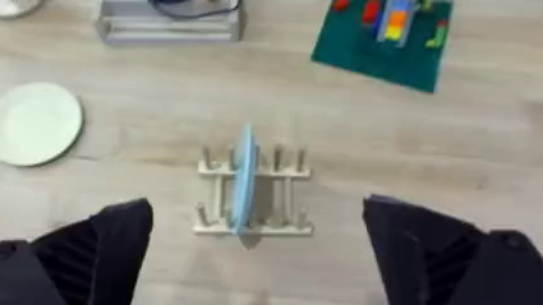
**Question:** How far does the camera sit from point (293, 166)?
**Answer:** 53.0 cm

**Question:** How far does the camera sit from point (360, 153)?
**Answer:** 55.7 cm

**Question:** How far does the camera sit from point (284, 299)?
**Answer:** 48.0 cm

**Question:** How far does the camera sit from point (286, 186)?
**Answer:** 52.8 cm

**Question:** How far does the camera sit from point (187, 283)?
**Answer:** 48.4 cm

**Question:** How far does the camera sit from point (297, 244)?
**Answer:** 50.6 cm

